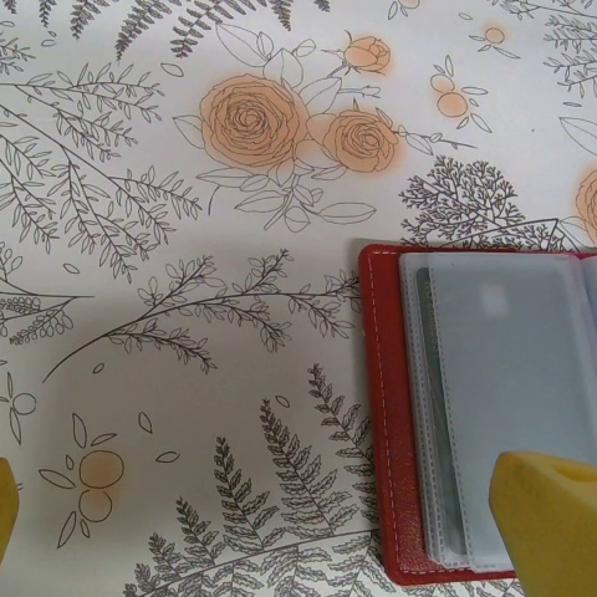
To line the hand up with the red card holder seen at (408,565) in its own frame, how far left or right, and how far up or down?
Right 45 mm; down 58 mm
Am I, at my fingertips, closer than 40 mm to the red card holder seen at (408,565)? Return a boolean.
False
